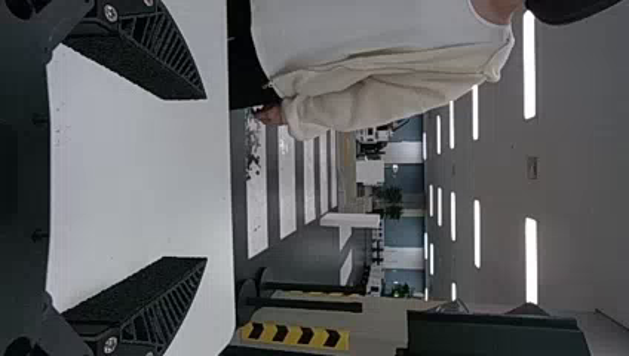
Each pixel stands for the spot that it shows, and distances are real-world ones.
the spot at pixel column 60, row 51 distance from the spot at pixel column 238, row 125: 2.07 meters
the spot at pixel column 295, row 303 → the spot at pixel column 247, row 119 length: 1.43 meters
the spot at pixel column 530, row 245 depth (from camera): 3.67 meters
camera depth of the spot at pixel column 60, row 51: 0.36 meters
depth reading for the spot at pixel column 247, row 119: 2.54 meters
